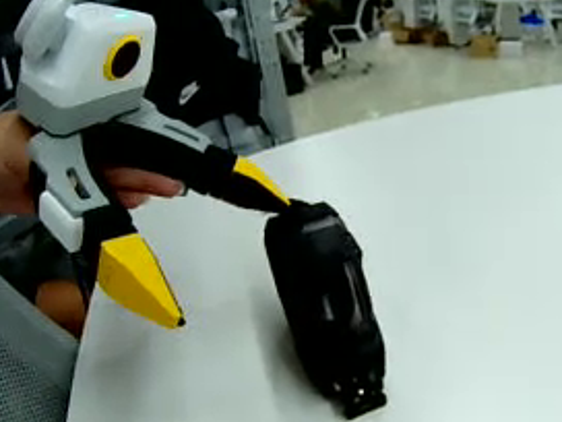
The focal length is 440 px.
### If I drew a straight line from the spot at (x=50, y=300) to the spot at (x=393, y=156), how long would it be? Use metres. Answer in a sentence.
The segment joining the spot at (x=50, y=300) and the spot at (x=393, y=156) has a length of 0.728 metres.

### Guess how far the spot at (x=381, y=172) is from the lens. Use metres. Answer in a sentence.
Relative to the camera, the spot at (x=381, y=172) sits at a depth of 0.442 metres.

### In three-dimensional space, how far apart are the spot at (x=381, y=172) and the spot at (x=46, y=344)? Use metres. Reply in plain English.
Straight-line distance, the spot at (x=381, y=172) to the spot at (x=46, y=344): 0.359 metres.

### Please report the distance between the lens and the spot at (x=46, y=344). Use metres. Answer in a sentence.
The spot at (x=46, y=344) appears at a camera distance of 0.320 metres.

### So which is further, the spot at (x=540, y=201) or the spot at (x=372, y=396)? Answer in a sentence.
For the spot at (x=540, y=201) versus the spot at (x=372, y=396), the deeper object is the spot at (x=540, y=201).

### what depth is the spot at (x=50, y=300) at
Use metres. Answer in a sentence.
The camera is separated from the spot at (x=50, y=300) by 0.802 metres.

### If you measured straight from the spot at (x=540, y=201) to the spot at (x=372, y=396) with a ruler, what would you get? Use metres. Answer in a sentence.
A string stretched from the spot at (x=540, y=201) to the spot at (x=372, y=396) would measure 0.241 metres.

